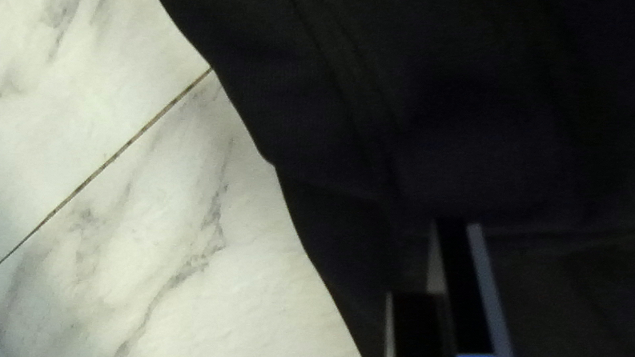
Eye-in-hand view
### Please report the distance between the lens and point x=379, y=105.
21.2 centimeters

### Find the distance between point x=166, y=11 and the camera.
23.7 centimeters

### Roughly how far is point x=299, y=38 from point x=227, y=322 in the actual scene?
10.9 centimeters

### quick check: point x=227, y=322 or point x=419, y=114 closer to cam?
Point x=419, y=114

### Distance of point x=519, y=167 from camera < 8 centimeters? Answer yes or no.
No

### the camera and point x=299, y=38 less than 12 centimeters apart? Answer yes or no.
No

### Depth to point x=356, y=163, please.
21.7 centimeters

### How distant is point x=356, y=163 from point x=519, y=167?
4.5 centimeters

